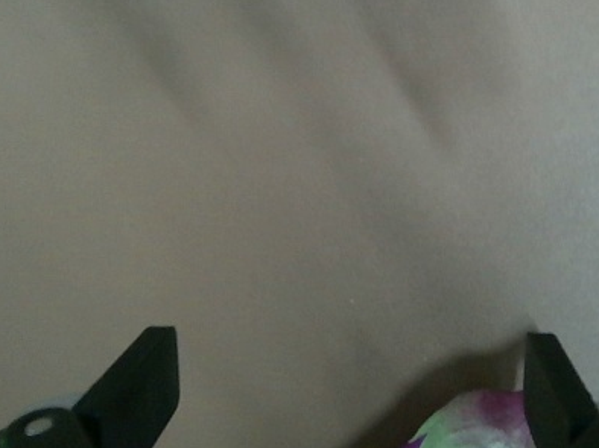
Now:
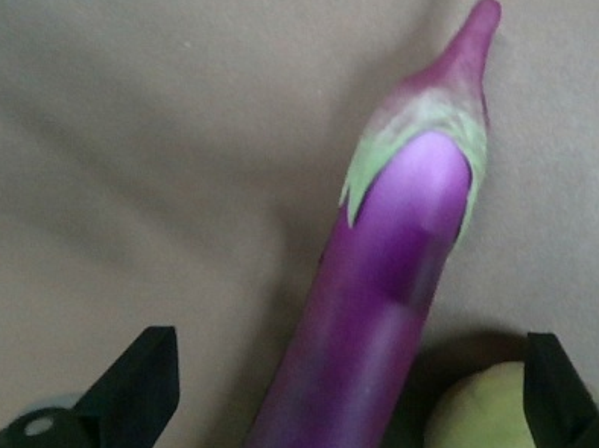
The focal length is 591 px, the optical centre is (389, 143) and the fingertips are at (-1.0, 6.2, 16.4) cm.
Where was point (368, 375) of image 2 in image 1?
out of view
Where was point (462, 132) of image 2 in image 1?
out of view
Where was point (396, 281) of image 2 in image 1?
out of view
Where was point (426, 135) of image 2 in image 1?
out of view
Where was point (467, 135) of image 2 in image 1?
out of view
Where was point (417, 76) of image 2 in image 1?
[490, 407]
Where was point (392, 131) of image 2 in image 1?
[460, 439]
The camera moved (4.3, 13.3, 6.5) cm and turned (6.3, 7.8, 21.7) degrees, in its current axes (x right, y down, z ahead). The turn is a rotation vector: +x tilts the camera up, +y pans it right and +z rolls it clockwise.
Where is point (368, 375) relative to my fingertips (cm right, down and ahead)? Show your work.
Same point in image 1: out of view, so can't triangulate
Depth by eye ~ 16.9 cm
Right of the camera = (x - centre x) * depth / focal length = (368 - 389) * 16.9 / 591 = -0.6 cm
Down from the camera = (y - centre y) * depth / focal length = (375 - 143) * 16.9 / 591 = 6.6 cm
From the fingertips = (right, down, depth) - fingertips = (-0.6, 6.6, 16.9) - (-1.0, 6.2, 16.4) = (0.4, 0.4, 0.5) cm
Between the fingers? yes
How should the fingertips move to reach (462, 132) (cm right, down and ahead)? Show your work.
Same point in image 1: out of view, so can't triangulate
Depth by eye ~ 15.9 cm
Right of the camera = (x - centre x) * depth / focal length = (462 - 389) * 15.9 / 591 = 2.0 cm
Down from the camera = (y - centre y) * depth / focal length = (132 - 143) * 15.9 / 591 = -0.3 cm
From the fingertips = (right, down, depth) - fingertips = (2.0, -0.3, 15.9) - (-1.0, 6.2, 16.4) = (3.0, -6.5, -0.5) cm
Between the fingers? no
